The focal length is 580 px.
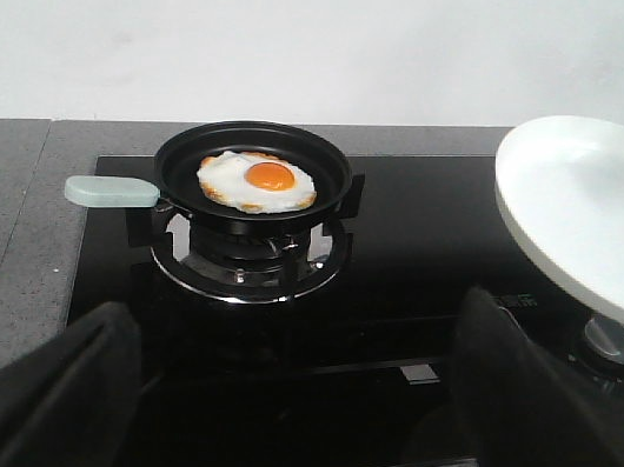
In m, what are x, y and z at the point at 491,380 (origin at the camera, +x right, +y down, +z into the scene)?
(0.031, 0.025, 0.101)

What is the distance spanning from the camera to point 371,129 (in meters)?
0.781

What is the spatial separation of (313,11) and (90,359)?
65.8 centimetres

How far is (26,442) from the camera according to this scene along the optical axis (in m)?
0.074

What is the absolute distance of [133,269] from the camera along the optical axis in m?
0.486

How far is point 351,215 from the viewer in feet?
1.855

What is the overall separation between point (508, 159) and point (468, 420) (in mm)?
315

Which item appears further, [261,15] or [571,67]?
[571,67]

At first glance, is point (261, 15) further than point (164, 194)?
Yes

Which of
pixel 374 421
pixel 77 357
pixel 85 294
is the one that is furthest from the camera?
pixel 85 294

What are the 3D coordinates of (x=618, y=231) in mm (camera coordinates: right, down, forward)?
(186, -2, 353)

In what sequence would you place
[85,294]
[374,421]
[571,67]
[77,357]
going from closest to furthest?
[77,357] < [374,421] < [85,294] < [571,67]

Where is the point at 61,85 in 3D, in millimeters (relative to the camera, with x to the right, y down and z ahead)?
(-292, -173, 673)

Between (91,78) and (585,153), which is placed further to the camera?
(91,78)

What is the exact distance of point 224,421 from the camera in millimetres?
374

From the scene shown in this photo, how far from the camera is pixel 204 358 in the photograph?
41.5 cm

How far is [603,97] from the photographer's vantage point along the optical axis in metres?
0.843

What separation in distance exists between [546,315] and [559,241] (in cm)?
17.4

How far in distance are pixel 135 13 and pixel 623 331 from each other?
57.4 centimetres

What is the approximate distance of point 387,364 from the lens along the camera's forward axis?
1.411 feet

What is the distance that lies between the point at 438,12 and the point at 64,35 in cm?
44.3

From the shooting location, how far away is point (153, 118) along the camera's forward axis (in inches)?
28.37

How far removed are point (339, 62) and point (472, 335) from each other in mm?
662
